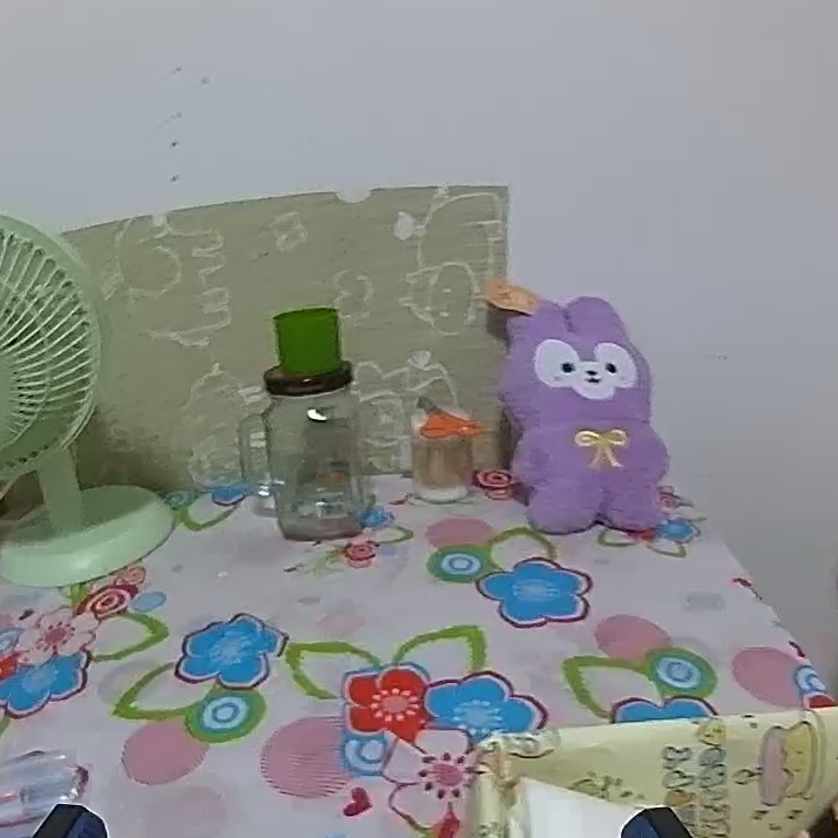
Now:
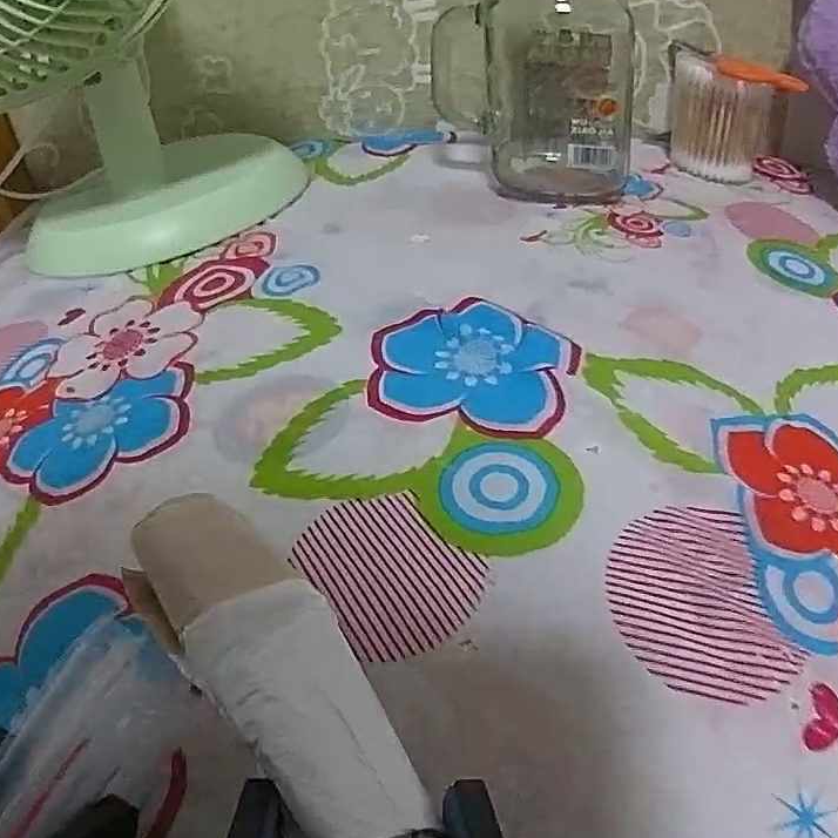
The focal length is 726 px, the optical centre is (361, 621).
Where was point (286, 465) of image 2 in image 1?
[130, 704]
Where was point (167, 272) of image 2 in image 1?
[82, 591]
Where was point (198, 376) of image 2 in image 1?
[93, 657]
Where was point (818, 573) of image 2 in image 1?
[377, 741]
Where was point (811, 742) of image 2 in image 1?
[347, 812]
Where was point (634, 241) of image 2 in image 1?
[353, 564]
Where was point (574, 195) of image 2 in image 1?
[328, 534]
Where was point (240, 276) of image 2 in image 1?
[122, 597]
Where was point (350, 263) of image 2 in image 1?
[182, 591]
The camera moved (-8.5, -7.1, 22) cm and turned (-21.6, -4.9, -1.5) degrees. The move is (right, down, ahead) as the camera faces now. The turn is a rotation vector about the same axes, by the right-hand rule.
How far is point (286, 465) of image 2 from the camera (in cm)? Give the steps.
Same point in image 1: (130, 704)
Lens distortion: too large to triangulate
Depth by eye ≈ 22.1 cm
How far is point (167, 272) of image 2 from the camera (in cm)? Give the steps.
Same point in image 1: (82, 591)
Lens distortion: too large to triangulate
Depth by eye ≈ 31.7 cm
